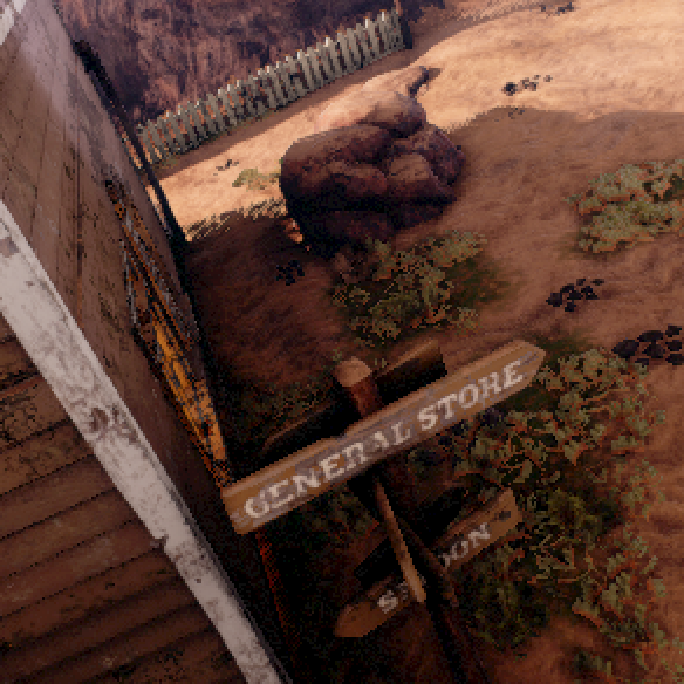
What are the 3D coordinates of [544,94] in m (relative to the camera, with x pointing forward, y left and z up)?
(13.43, -3.43, 4.32)

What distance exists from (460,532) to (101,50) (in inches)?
724

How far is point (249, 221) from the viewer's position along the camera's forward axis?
43.1ft

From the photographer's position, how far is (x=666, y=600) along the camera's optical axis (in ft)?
18.9

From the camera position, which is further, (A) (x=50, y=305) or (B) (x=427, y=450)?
(B) (x=427, y=450)

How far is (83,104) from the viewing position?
23.7 ft

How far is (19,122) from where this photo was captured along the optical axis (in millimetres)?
3697

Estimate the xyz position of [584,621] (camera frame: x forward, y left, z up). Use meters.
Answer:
(5.77, -1.71, -2.02)

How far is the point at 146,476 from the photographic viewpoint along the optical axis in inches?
129

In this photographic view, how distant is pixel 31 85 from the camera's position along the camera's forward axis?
4.57 meters

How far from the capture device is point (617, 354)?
7.80 m

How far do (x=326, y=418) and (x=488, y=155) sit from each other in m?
9.53

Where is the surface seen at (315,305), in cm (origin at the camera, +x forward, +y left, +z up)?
(1024, 42, 51)

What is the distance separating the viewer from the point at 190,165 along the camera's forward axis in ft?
53.1

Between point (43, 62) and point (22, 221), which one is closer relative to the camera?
point (22, 221)

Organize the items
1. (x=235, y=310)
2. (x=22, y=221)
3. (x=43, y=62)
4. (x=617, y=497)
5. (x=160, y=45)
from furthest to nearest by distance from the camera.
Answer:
1. (x=160, y=45)
2. (x=235, y=310)
3. (x=617, y=497)
4. (x=43, y=62)
5. (x=22, y=221)

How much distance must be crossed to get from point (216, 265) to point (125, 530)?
9.07 metres

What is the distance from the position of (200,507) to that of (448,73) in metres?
13.5

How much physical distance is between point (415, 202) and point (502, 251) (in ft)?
6.06

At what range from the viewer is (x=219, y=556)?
407cm

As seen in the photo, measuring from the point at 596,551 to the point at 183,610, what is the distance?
366 centimetres

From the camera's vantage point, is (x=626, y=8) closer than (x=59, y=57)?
No

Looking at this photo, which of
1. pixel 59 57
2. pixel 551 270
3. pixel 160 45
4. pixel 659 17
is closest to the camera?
pixel 59 57
